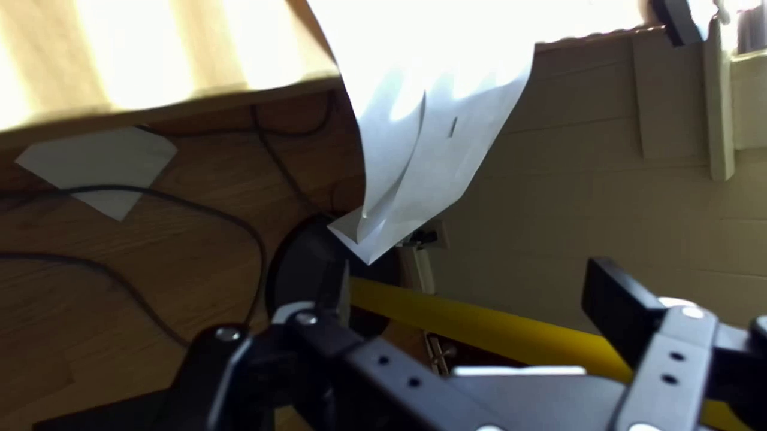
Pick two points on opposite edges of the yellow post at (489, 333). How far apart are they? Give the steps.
True size ≈ 6.6 cm
Opposite edges: (486, 350), (495, 311)
Size in the image = √((495 − 486)² + (350 − 311)²) = 40 px
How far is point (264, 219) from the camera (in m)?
0.870
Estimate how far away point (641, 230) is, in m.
0.779
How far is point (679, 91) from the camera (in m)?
0.671
